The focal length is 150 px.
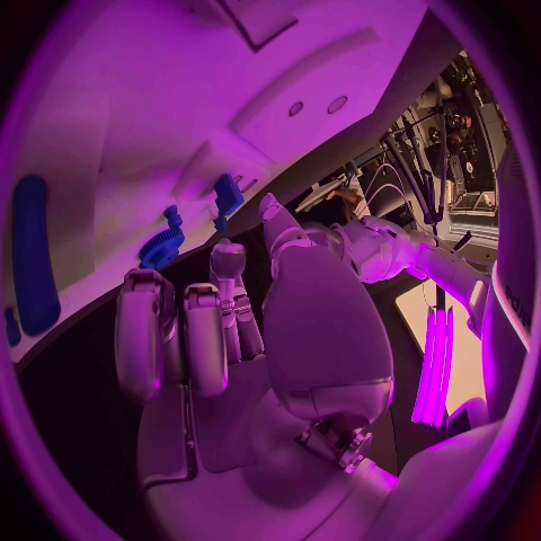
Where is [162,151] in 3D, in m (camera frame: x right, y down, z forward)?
(-0.060, -0.055, 0.065)

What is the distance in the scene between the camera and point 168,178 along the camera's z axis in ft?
0.288

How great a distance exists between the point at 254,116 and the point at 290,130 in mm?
47

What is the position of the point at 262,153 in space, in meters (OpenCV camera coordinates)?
(-0.005, -0.094, 0.137)

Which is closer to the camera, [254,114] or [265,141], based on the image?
[254,114]

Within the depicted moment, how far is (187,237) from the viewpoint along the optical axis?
223mm

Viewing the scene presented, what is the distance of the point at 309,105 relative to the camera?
0.087m

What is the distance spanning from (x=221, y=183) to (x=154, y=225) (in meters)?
0.077

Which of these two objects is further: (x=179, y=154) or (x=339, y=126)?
(x=339, y=126)

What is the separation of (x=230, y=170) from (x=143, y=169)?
0.073 m

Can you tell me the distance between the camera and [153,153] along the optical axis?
0.203 ft

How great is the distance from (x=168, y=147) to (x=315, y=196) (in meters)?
1.506

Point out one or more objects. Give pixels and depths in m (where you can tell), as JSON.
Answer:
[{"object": "long blue bar", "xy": [35, 265]}, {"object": "gear", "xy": [161, 249], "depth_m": 0.153}]

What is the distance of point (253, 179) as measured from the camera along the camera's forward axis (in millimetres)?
170

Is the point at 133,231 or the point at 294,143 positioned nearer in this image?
the point at 133,231

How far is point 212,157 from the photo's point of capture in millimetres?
91

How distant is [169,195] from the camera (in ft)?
0.345

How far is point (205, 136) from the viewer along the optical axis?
0.079m
